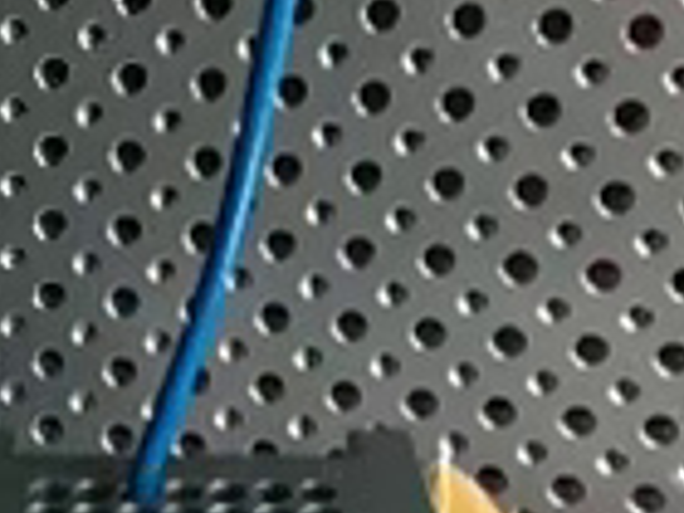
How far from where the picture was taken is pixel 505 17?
1.166 ft

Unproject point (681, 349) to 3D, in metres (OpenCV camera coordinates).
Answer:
(0.085, 0.024, 0.385)

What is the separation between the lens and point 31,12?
1.179 feet

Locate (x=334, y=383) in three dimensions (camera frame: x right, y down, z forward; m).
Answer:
(-0.002, 0.033, 0.388)

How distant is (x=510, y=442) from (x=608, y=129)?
8.6cm

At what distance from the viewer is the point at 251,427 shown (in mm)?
393

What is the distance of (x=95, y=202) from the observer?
0.375m

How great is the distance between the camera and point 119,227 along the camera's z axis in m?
0.380

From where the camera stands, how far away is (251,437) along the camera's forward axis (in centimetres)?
39.5

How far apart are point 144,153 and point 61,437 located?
8.6cm

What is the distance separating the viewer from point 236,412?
39.5 cm

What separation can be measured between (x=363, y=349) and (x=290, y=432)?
31 mm

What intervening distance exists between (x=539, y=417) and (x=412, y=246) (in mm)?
57

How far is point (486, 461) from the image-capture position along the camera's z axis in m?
0.393

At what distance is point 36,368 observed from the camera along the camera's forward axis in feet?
1.285

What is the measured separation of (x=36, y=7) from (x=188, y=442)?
0.410 ft

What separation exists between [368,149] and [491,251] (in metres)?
0.040

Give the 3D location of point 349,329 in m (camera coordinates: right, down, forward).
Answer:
(0.002, 0.019, 0.387)
